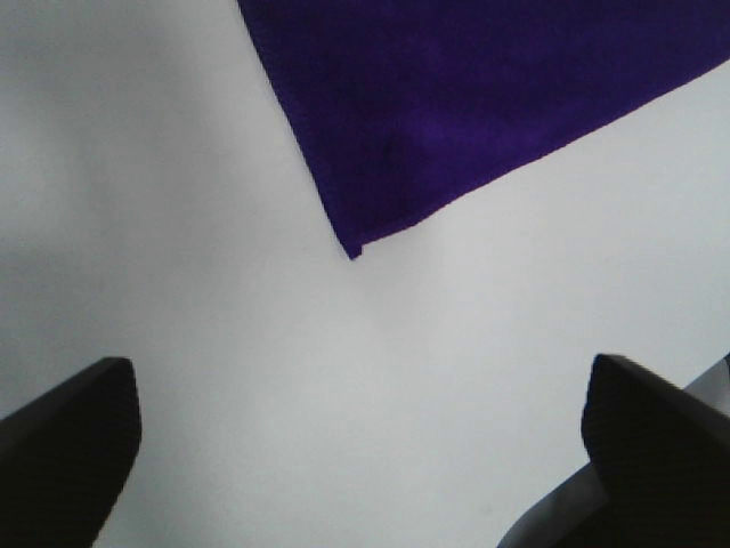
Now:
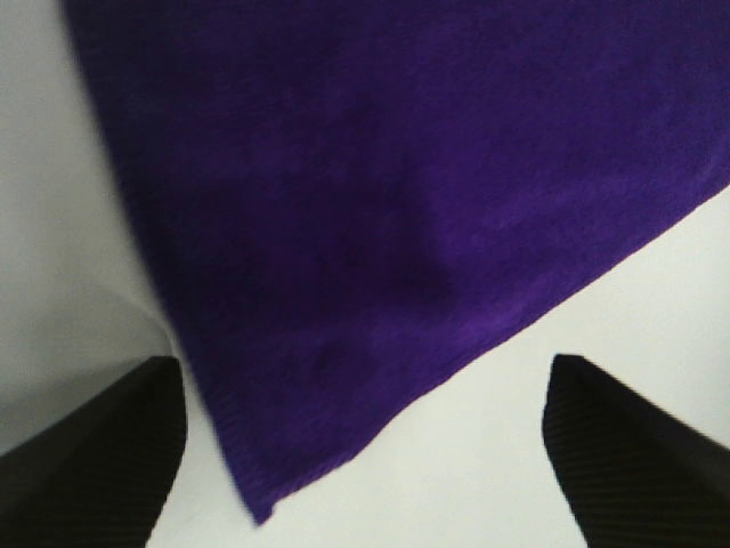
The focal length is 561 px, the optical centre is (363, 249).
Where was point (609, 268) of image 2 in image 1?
[635, 106]
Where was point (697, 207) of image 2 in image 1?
[727, 60]
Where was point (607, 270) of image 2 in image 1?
[633, 107]
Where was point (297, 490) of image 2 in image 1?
[377, 238]
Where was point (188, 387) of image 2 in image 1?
[300, 155]
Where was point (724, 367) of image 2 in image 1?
out of view
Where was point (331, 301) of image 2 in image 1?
[393, 105]
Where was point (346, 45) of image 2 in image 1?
out of view
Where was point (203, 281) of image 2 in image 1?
[306, 81]
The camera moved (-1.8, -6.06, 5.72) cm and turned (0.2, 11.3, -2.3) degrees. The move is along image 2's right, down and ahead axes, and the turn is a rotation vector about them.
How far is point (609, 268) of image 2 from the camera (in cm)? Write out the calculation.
Match in image 1: (635, 106)
Lens distortion: small
Corrected for the turn = (635, 106) rotated by (-0.2, -11.3, 2.3) degrees = (514, 126)
Parallax in y = 126 − 268 = -142 px
Pixels from centre = 126 − 249 = -123 px
Depth = (focal length × move down − pixels from centre × move ahead) ÷ parallax = (561 × (-6.06) − (-123) × 5.72) ÷ (-142) = (-3399.66 − (-703.56)) ÷ (-142) = -2696.1 ÷ (-142) = 19.0 cm
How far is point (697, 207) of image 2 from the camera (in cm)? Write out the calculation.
Match in image 1: (727, 60)
Lens distortion: small
Corrected for the turn = (727, 60) rotated by (-0.2, -11.3, 2.3) degrees = (592, 92)
Parallax in y = 92 − 207 = -115 px
Pixels from centre = 92 − 249 = -157 px
Depth = (focal length × move down − pixels from centre × move ahead) ÷ parallax = (561 × (-6.06) − (-157) × 5.72) ÷ (-115) = (-3399.66 − (-898.04)) ÷ (-115) = -2501.62 ÷ (-115) = 21.8 cm
